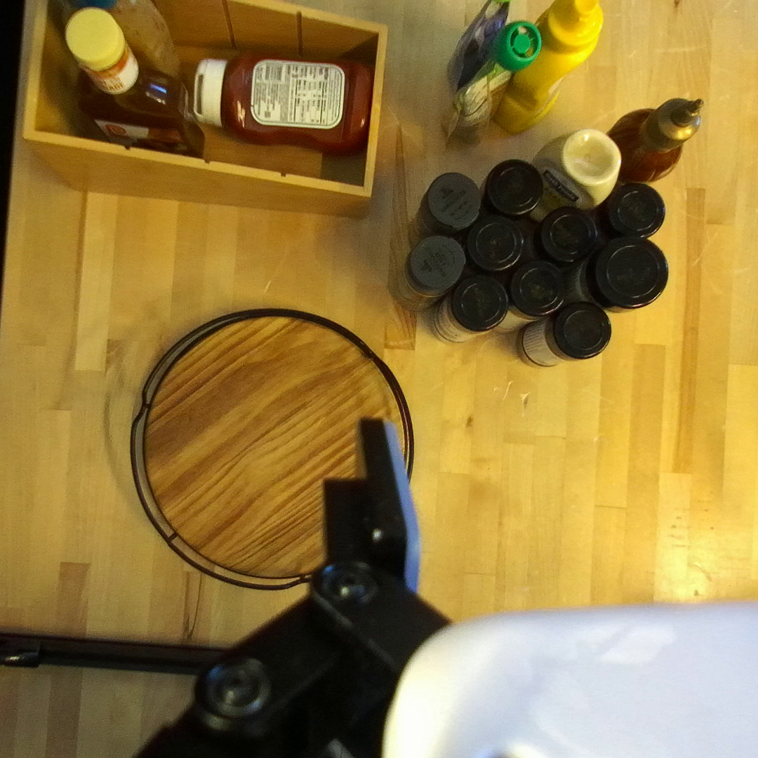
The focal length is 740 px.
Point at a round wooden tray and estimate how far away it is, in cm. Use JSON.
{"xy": [261, 390], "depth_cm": 64.8}
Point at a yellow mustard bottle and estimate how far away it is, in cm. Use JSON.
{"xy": [523, 111], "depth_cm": 63.8}
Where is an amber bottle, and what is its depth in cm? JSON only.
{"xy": [649, 133], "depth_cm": 53.6}
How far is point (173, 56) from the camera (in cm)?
60.9
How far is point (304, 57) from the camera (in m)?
0.665
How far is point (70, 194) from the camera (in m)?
0.682
